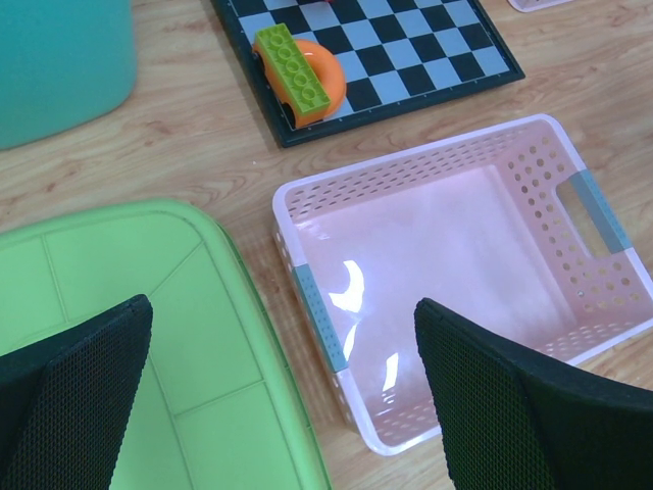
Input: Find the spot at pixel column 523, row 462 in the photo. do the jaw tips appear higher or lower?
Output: higher
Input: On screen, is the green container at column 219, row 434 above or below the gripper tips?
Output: below
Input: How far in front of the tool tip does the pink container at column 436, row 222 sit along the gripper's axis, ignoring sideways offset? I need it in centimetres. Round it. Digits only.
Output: 23
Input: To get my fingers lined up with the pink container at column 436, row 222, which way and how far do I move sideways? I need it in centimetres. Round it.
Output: 15 to the right
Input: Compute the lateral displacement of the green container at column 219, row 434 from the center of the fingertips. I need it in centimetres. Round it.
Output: 4 to the left
